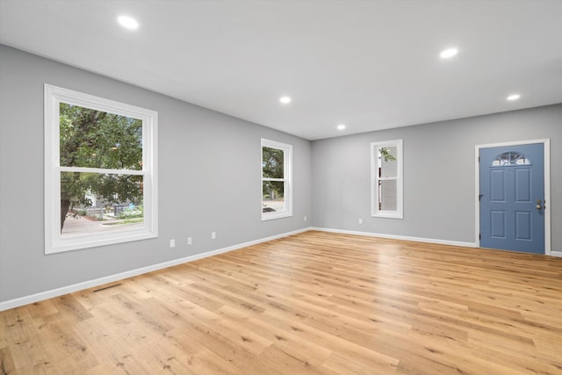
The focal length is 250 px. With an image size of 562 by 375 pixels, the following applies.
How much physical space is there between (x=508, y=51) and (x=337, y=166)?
4.42 metres

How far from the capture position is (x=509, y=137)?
4832mm

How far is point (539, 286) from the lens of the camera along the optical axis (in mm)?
3076

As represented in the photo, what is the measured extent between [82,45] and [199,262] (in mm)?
3245

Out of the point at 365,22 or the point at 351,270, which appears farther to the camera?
the point at 351,270

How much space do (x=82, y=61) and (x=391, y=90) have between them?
409 centimetres

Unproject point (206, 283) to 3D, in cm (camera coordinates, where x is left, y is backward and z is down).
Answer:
(96, -326, 124)

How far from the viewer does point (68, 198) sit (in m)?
3.07

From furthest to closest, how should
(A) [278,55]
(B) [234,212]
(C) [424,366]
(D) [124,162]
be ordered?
(B) [234,212]
(D) [124,162]
(A) [278,55]
(C) [424,366]

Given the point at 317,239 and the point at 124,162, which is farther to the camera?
the point at 317,239

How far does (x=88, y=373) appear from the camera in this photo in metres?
1.67

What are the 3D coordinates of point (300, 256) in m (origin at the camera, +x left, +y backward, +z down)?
(-0.36, -4.61, 1.26)

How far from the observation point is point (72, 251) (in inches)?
118

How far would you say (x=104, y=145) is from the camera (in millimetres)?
3402

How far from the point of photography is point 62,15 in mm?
2146

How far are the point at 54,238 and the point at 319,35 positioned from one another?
3.64 m

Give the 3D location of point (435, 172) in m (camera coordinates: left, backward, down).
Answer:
(-3.42, -5.54, -0.33)

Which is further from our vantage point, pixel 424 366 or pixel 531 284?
pixel 531 284

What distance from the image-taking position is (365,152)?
646 cm

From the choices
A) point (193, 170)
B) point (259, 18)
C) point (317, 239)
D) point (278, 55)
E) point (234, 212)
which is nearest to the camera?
point (259, 18)

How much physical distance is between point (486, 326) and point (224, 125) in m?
4.68

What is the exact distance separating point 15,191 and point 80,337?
68.1 inches

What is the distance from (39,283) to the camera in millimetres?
2750
